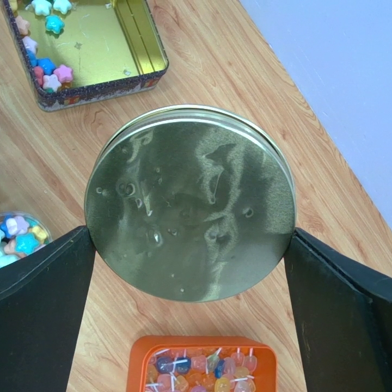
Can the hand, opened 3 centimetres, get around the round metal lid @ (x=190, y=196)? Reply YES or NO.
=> NO
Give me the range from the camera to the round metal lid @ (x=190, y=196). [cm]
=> 13.0 centimetres
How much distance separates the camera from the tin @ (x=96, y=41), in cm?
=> 48.5 centimetres
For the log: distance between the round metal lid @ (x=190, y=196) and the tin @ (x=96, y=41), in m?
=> 0.432 metres
